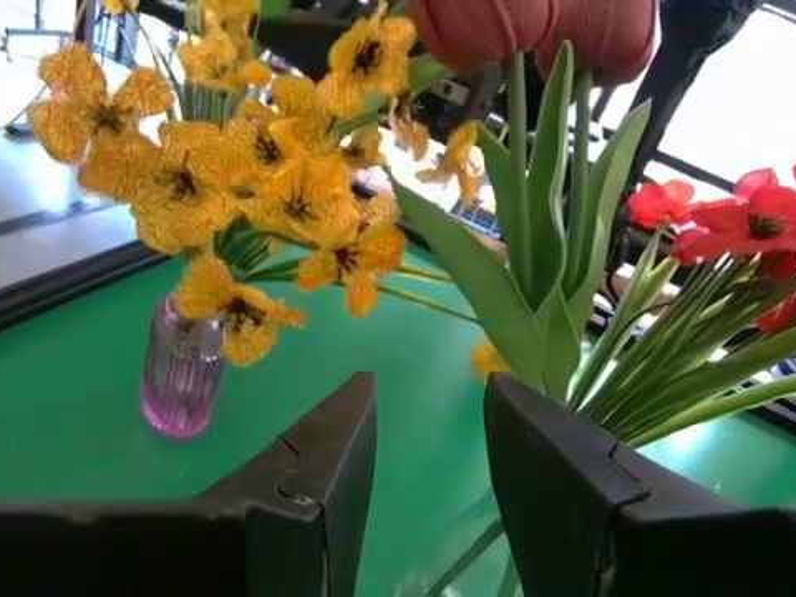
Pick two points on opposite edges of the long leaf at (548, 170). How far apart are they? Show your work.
True size ≈ 6.6 cm
Edges: (544, 287), (553, 69)
Size in pixels = √((553 − 544)² + (287 − 69)²) = 218 px
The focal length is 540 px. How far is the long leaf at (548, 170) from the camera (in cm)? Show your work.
Depth = focal length × true size ÷ size in pixels = 540 × 6.6 ÷ 218 = 16.3 cm
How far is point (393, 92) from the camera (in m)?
0.163
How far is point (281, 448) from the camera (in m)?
0.071
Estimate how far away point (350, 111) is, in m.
0.167
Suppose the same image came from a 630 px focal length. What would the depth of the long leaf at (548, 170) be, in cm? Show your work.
Depth = focal length × true size ÷ size in pixels = 630 × 6.6 ÷ 218 = 19.1 cm
